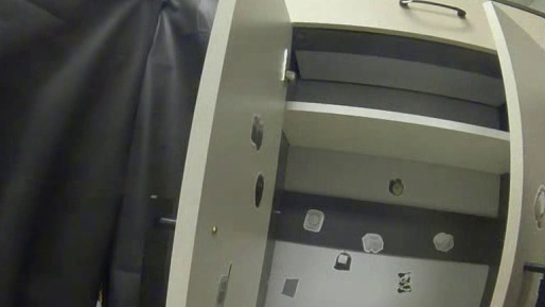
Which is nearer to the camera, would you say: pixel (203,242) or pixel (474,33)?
Pixel (203,242).
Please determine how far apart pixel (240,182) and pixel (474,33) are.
47.4 centimetres.
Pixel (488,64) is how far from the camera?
50.4 centimetres.
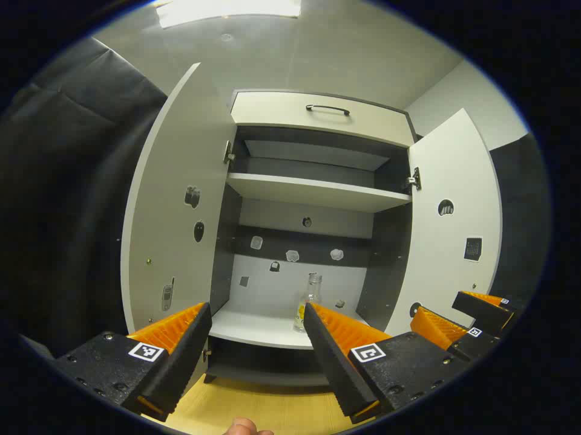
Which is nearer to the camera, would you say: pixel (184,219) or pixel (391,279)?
Pixel (184,219).
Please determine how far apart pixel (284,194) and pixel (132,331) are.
51.5 centimetres.
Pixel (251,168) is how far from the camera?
66.9 centimetres.
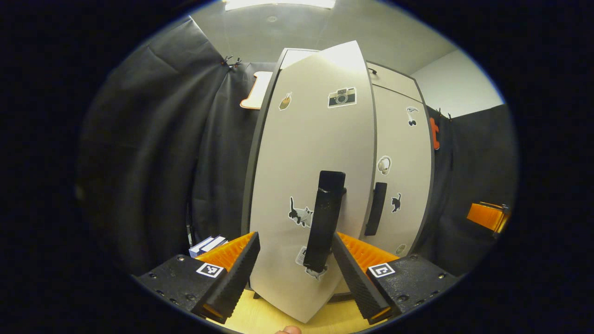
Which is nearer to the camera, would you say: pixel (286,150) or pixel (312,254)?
Pixel (312,254).
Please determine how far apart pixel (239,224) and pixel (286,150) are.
64.2 centimetres.
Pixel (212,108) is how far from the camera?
66.3 centimetres.
